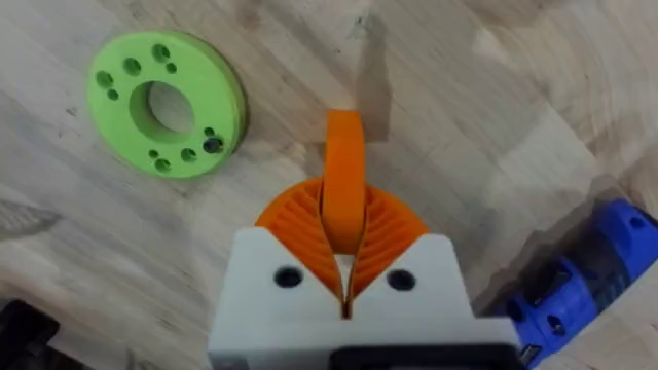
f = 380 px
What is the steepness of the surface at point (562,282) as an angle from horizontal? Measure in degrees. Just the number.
35
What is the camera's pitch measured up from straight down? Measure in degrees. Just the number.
29
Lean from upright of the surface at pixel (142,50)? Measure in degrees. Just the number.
86
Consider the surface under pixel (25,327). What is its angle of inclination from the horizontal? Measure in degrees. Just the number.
67
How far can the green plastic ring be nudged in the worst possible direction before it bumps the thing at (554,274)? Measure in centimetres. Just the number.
21.8
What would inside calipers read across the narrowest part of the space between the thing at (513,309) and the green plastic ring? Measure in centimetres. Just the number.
21.8
